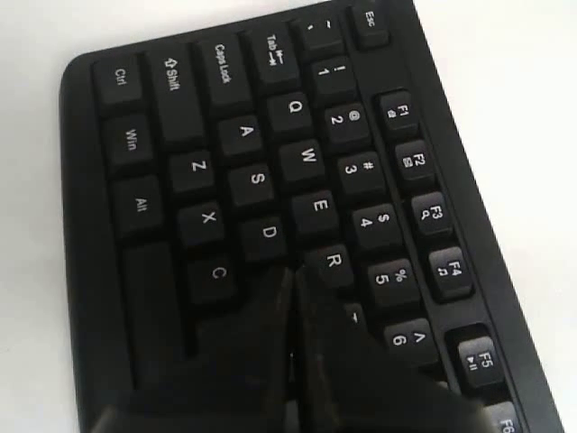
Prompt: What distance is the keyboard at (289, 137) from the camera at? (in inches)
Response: It's roughly 6.2 inches from the lens.

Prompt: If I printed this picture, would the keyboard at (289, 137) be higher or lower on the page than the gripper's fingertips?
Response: In the picture, the keyboard at (289, 137) appears higher than the gripper's fingertips.

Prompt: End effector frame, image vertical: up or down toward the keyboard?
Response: Up, in its own frame.

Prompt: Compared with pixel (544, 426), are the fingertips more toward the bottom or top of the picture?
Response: The fingertips are nearer the top of the picture than pixel (544, 426).

